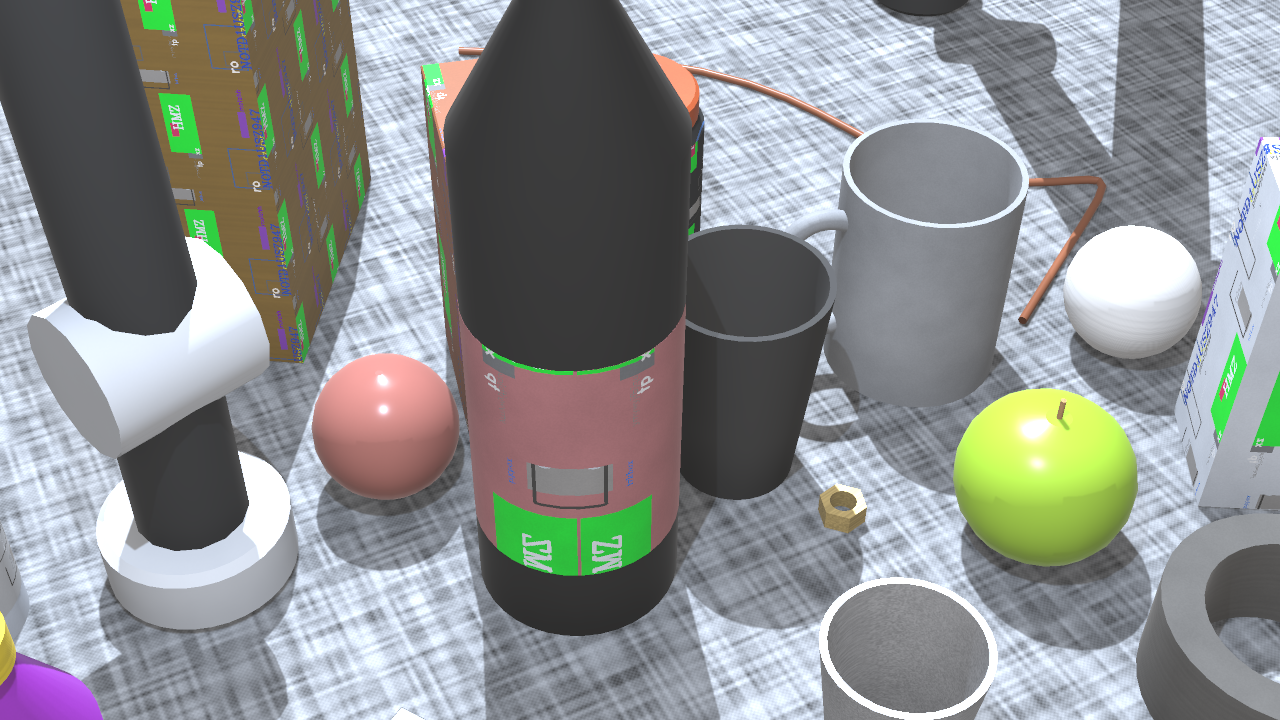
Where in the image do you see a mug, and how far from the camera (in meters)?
(917, 272), 0.760 meters

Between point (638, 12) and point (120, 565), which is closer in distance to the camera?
point (120, 565)

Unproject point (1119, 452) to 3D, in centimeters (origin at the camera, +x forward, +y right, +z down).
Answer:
(70.5, 20.4, 3.9)

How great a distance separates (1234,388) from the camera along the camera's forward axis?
2.374ft

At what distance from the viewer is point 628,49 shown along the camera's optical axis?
553 millimetres

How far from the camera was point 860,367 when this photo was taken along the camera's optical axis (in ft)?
2.669

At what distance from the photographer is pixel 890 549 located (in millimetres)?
748

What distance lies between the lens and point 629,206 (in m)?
0.562

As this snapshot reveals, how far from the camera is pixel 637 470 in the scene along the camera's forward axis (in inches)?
25.71

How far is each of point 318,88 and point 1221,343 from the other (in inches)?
17.64

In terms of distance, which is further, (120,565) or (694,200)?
(694,200)

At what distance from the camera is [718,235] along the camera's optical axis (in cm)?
74.4

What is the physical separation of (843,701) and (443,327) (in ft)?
1.123

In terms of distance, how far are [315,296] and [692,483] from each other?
22.4 cm

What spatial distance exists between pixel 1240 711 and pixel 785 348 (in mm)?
227

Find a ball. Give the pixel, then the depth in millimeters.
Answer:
[1132, 292], 799 millimeters

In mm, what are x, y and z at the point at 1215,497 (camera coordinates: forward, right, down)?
(764, 265, 63)

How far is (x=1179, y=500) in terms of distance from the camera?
2.533ft

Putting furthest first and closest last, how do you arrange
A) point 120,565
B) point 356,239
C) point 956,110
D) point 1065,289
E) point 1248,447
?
point 956,110, point 356,239, point 1065,289, point 1248,447, point 120,565
